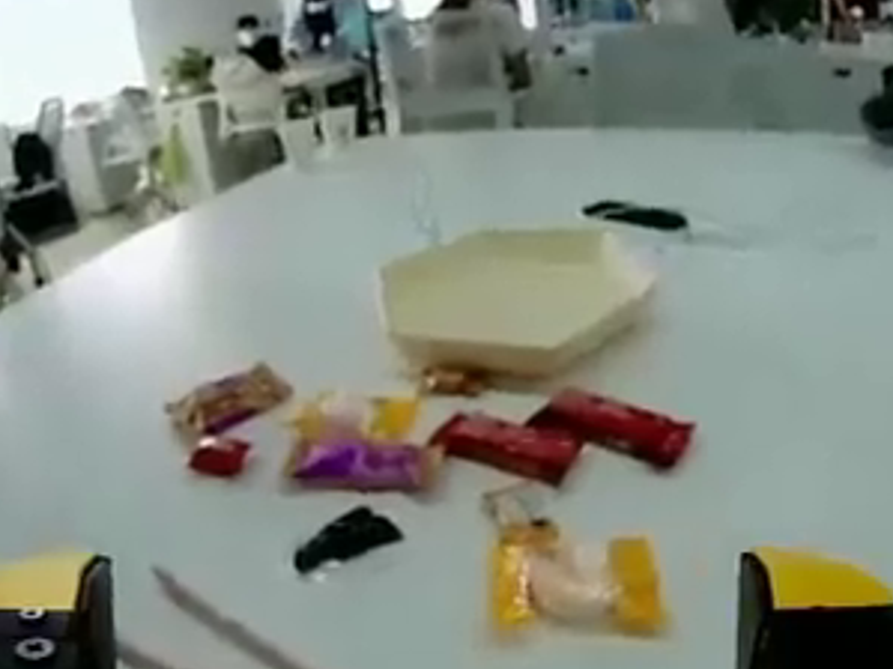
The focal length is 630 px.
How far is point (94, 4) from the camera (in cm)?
460.5
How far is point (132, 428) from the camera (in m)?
0.404
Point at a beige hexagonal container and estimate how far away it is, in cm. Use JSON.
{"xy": [518, 303], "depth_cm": 50.3}
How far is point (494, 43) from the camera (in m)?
2.260
